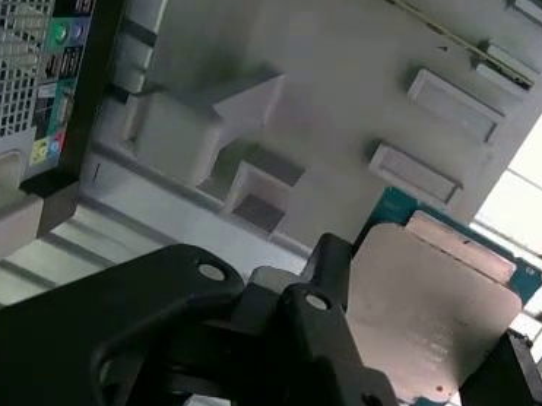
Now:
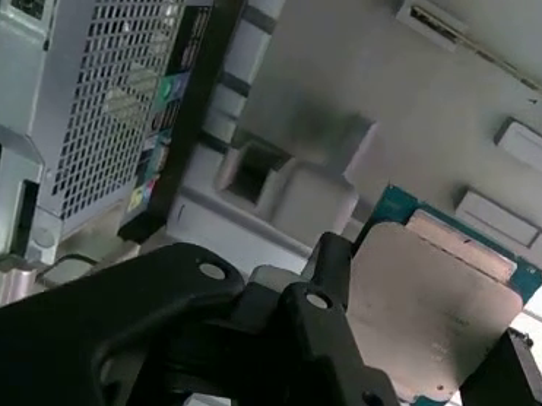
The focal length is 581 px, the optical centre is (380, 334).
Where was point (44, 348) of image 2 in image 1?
on the gripper
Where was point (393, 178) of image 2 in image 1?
[307, 132]
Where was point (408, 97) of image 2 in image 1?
[316, 45]
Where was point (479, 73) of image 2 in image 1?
[387, 19]
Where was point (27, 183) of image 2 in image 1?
out of view
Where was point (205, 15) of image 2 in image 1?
out of view
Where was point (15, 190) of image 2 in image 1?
out of view
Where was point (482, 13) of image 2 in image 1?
out of view
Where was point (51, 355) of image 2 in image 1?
on the gripper
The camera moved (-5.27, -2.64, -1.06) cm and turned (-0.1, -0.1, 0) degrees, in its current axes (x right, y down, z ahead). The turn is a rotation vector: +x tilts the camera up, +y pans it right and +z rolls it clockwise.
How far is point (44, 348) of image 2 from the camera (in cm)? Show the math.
In image 1: it moves with the camera, so can't triangulate
Depth by eye ≈ 7.2 cm
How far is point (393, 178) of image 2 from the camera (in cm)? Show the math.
In image 1: (307, 132)
Lens distortion: small
Corrected for the turn = (307, 132) rotated by (0.1, 0.1, 0) degrees = (308, 131)
Shift in x = 308 - 393 = -85 px
Pixels from centre = 308 - 380 = -72 px
Depth = (focal length · move right - pixels from centre · move ahead) / shift = (581 · (-5.27) - (-72) · (-1.06)) / (-85) = (-3061.87 - 76.32) / (-85) = -3138.19 / (-85) = 36.9 cm
